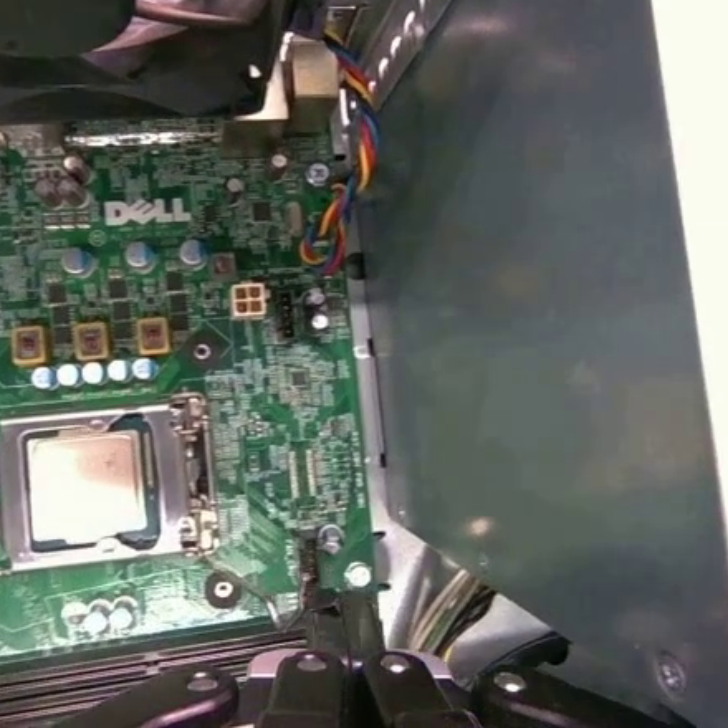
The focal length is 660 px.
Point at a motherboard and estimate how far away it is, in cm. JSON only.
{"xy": [65, 431], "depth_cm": 19.7}
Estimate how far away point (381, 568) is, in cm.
22.4
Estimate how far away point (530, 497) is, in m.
0.126
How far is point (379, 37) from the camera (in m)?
0.186
